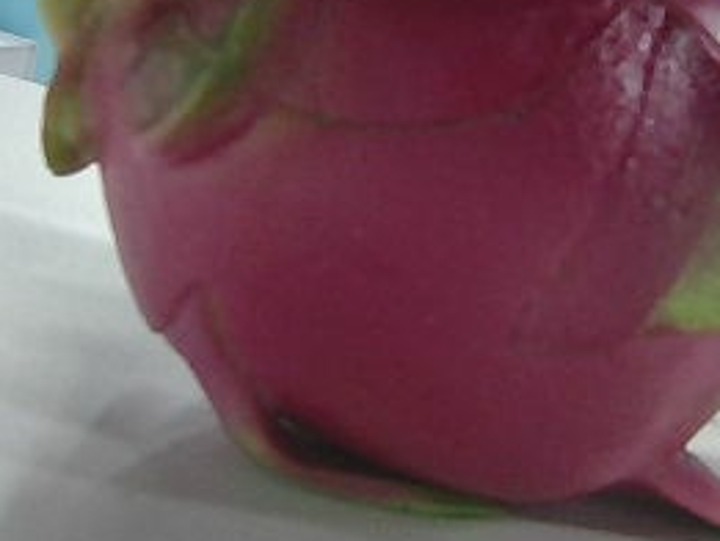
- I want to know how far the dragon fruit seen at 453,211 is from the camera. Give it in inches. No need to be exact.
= 6
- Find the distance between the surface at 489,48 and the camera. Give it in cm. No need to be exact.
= 15
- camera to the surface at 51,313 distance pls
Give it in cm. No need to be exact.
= 25
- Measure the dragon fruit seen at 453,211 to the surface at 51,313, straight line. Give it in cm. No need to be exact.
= 12
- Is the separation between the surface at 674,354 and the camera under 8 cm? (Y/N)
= N
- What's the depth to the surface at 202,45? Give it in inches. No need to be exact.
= 6
